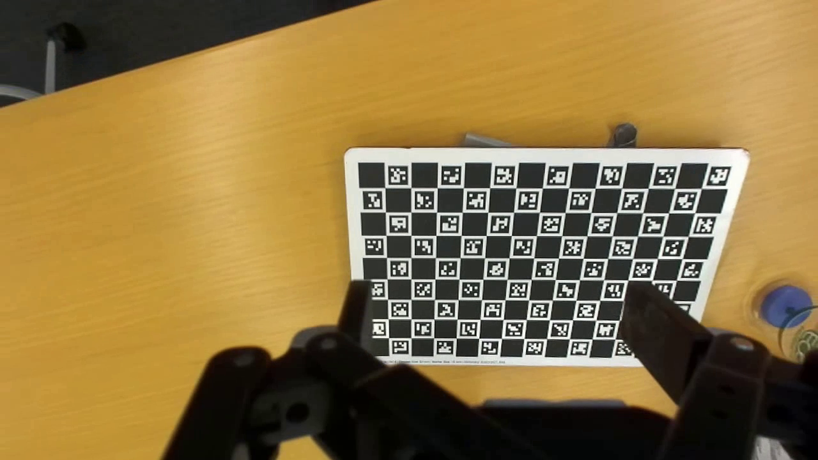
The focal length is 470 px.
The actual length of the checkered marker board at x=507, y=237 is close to 298 millimeters.
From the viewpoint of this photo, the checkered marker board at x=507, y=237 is 374 millimeters away.
